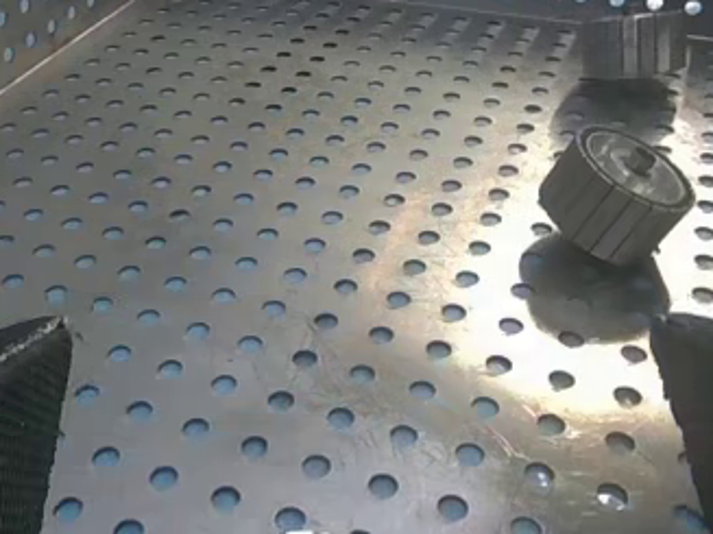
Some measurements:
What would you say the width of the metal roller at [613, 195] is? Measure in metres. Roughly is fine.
0.03
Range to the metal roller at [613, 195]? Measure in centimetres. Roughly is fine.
22
